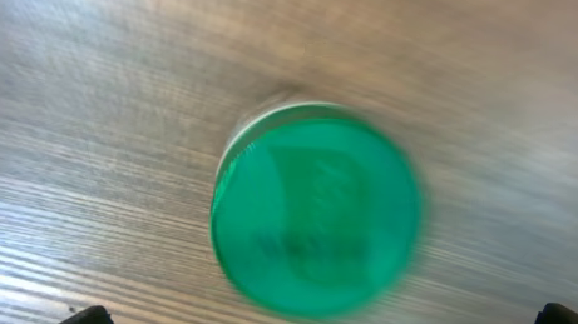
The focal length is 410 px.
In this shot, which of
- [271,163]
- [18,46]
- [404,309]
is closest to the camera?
[271,163]

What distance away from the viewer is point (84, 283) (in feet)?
0.72

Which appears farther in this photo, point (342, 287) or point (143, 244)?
point (143, 244)

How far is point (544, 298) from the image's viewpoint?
24.6 centimetres

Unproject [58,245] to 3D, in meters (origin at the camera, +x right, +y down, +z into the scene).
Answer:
(-0.116, 0.043, 0.214)

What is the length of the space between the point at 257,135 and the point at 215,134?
86mm

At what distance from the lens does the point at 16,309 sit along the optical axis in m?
0.22

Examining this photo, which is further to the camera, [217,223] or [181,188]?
[181,188]

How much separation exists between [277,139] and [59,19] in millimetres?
131

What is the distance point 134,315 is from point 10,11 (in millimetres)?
157

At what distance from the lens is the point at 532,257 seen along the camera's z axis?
239 millimetres

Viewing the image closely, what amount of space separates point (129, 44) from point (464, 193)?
19.0 centimetres

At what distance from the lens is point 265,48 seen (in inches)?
7.90

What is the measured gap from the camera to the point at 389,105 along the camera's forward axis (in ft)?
0.69

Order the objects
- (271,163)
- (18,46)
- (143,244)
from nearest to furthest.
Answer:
(271,163), (18,46), (143,244)

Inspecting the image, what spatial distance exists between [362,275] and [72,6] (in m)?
0.17

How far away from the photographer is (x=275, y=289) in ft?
0.45

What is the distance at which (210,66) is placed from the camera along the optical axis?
20.1cm

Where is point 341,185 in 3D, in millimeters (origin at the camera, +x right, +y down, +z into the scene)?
(17, 8, 129)

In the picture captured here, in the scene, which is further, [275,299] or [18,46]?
[18,46]

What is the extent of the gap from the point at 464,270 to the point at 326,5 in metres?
0.17

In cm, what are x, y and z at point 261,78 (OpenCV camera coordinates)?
(-1.3, -4.1, 20.3)

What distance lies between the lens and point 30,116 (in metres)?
0.20
